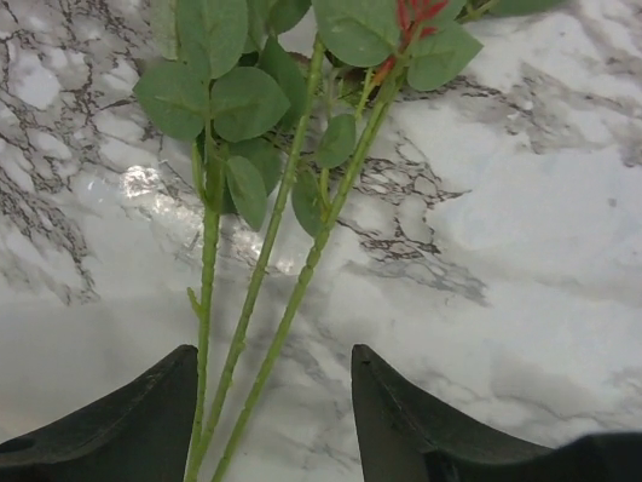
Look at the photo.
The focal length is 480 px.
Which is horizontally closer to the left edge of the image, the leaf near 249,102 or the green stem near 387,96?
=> The leaf
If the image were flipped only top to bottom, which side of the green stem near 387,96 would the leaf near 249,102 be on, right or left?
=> Left
